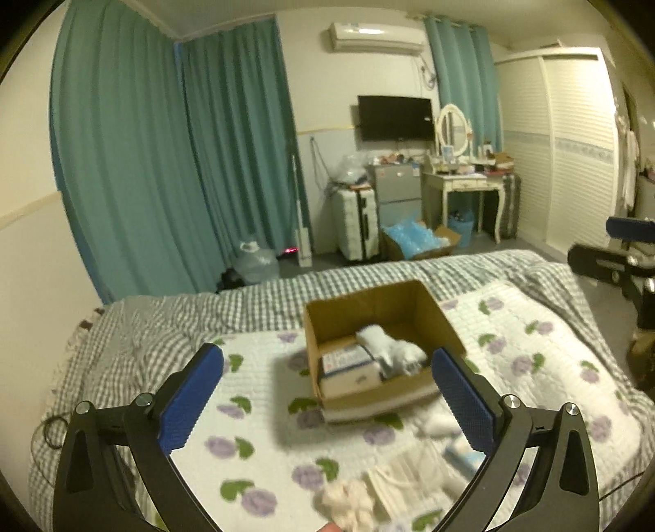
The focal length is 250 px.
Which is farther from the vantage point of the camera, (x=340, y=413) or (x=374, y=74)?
(x=374, y=74)

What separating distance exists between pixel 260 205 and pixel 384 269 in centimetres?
180.6

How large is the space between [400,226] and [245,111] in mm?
1603

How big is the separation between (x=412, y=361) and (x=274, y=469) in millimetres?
260

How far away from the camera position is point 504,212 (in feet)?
6.448

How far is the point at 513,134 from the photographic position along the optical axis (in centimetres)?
177.3

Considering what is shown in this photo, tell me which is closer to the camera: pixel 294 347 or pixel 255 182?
pixel 294 347

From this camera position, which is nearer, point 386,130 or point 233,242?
point 386,130

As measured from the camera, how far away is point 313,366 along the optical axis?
0.336m

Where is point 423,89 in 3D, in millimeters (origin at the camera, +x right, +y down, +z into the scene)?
(920, -1730, 1751)

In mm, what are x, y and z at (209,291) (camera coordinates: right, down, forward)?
(-908, 133, 1837)

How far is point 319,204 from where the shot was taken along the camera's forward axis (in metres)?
2.194

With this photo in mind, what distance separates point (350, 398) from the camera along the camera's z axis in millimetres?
288

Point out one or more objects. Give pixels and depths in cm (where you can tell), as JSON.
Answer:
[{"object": "tissue pack", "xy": [348, 364], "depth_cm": 32.0}, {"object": "crumpled pinkish cloth", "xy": [348, 501]}, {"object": "face mask", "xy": [414, 471], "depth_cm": 23.1}, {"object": "open cardboard box", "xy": [340, 315], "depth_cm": 45.2}]

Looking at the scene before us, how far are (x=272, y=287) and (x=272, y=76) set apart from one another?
2026 millimetres

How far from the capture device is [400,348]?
1.251 ft

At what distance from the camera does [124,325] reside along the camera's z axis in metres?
0.585

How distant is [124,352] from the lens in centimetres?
46.9
